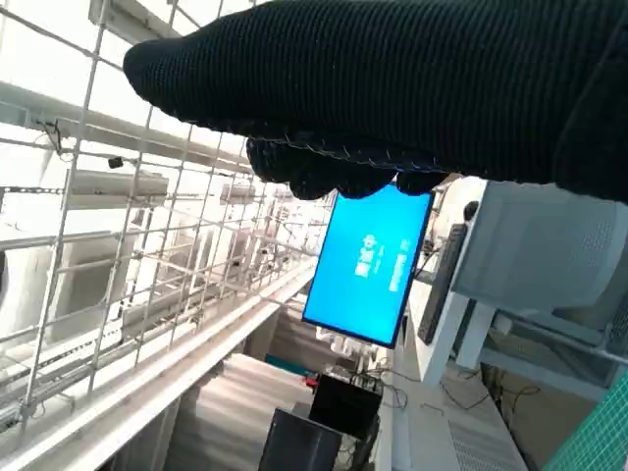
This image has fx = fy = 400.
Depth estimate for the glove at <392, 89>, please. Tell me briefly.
Relative to the camera, the glove at <392, 89> sits at a depth of 6.0 cm.
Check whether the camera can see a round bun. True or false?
false
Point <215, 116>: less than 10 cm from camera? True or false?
true
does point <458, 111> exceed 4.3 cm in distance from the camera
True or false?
true
